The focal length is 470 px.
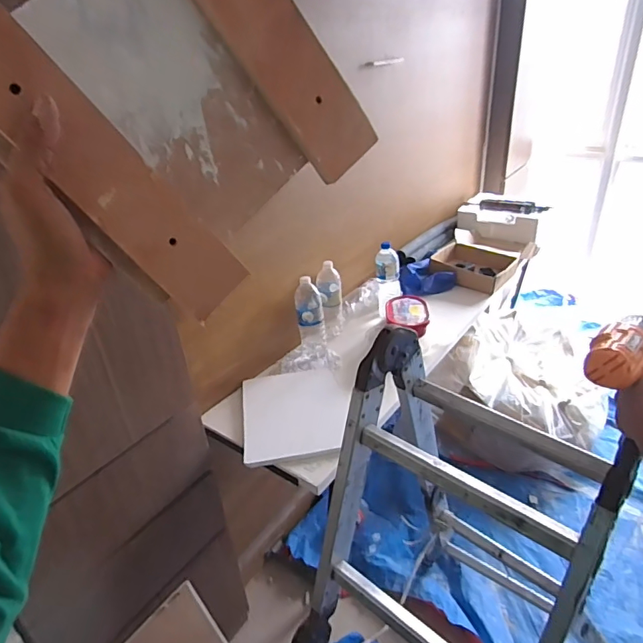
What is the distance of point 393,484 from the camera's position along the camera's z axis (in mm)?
1884

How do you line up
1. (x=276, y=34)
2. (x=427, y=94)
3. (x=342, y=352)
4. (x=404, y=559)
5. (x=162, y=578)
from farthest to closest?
(x=427, y=94) → (x=404, y=559) → (x=342, y=352) → (x=162, y=578) → (x=276, y=34)

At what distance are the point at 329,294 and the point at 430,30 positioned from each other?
102.3 cm

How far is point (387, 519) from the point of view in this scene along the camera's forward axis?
184.1 centimetres

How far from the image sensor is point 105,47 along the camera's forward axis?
361 millimetres

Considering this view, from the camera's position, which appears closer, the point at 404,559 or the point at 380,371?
the point at 380,371

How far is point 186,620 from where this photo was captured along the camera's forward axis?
45.71 inches

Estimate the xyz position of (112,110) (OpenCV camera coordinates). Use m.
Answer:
(-0.167, -0.169, 0.371)

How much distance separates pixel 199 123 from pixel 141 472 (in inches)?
32.56

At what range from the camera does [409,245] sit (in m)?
1.930

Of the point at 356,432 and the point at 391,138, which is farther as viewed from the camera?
the point at 391,138

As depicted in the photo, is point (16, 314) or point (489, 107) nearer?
point (16, 314)

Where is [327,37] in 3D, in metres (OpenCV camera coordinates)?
(0.016, -0.785, 1.294)

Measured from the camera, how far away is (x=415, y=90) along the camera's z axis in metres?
1.750

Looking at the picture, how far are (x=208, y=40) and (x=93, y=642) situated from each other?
118.8cm

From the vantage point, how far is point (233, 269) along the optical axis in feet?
1.392

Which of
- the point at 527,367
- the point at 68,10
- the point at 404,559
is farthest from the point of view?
the point at 527,367

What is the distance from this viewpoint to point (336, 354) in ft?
4.683

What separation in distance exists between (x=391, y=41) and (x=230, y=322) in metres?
0.986

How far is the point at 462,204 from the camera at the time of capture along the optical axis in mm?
2152

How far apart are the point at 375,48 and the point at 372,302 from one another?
789mm

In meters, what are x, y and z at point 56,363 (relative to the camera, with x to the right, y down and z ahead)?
(-0.206, 0.033, 0.365)

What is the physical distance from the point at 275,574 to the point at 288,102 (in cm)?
165.2
